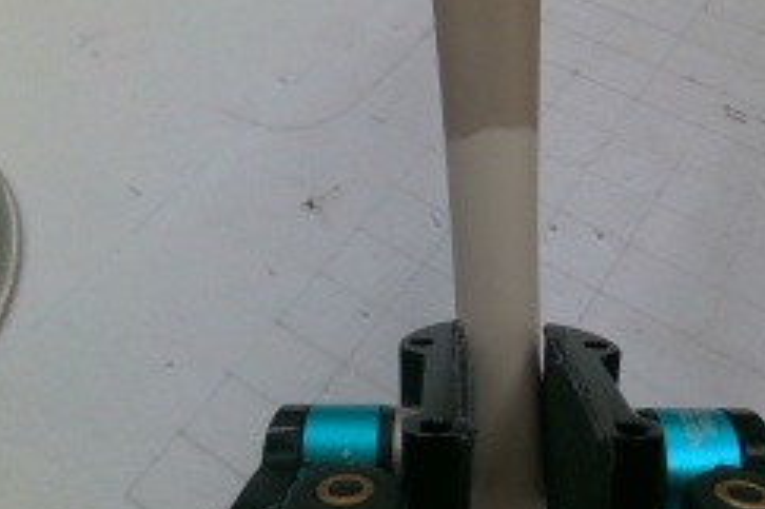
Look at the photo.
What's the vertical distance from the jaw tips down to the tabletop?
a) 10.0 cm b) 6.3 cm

b

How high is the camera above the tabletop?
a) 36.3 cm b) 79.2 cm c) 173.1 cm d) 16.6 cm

d

